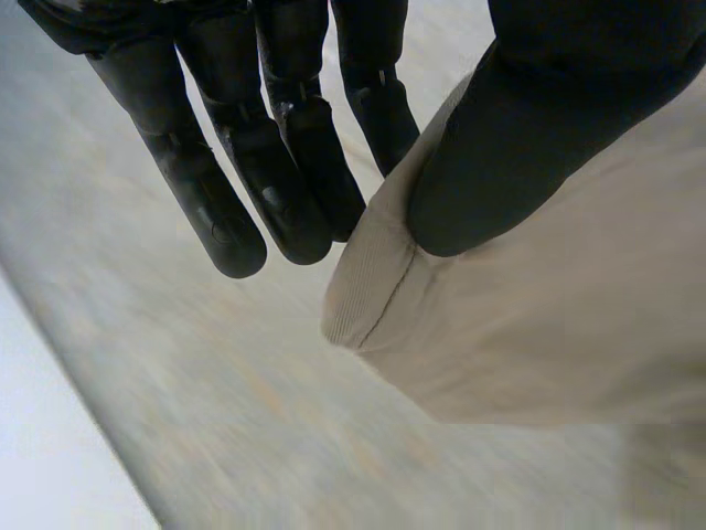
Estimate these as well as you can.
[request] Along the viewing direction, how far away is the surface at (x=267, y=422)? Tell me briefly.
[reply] The surface at (x=267, y=422) lies at roughly 23 in from the camera.
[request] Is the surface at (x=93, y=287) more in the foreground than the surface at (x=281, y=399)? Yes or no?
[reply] no
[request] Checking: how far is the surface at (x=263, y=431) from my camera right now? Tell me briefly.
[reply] In this image, the depth of the surface at (x=263, y=431) is roughly 23 in.
